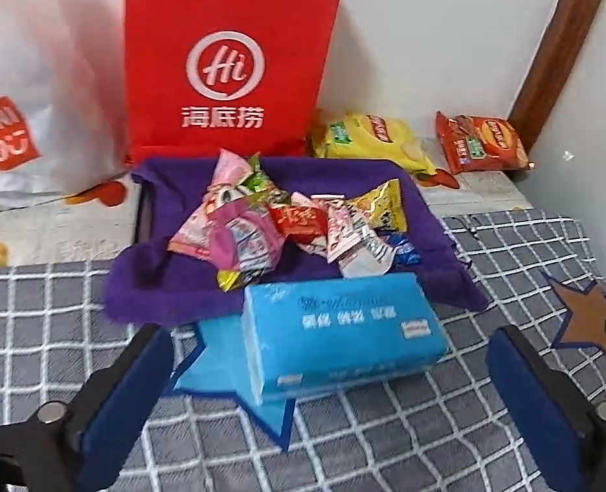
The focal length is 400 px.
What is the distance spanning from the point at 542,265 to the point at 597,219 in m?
0.220

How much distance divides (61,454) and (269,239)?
290 millimetres

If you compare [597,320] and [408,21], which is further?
[408,21]

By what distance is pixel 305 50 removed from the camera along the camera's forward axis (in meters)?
0.400

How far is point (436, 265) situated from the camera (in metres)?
0.420

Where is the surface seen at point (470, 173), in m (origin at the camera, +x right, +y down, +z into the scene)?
(0.284, -0.122, 0.628)

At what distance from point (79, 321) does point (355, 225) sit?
0.978 feet

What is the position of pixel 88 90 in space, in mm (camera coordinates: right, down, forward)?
(-251, -173, 386)

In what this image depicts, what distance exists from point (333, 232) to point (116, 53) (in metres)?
0.362

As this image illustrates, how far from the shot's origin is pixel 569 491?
5.7cm

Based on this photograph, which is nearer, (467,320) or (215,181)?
(467,320)

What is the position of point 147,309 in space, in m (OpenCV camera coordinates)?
(-0.135, 0.056, 0.325)

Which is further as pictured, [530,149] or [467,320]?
[530,149]

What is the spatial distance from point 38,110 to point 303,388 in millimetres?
369

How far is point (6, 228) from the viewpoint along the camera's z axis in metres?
0.381

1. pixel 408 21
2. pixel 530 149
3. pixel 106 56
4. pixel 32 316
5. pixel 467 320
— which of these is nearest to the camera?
pixel 32 316

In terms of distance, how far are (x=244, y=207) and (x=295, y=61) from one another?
0.185 m

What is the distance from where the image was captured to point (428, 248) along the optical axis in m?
0.438

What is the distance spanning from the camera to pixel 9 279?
0.322 metres

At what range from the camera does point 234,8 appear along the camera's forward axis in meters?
0.349

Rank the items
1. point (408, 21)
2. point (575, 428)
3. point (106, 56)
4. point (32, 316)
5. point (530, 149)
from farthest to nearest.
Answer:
point (530, 149), point (408, 21), point (106, 56), point (32, 316), point (575, 428)

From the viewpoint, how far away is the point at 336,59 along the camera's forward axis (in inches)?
21.02

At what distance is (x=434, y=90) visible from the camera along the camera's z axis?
617 millimetres
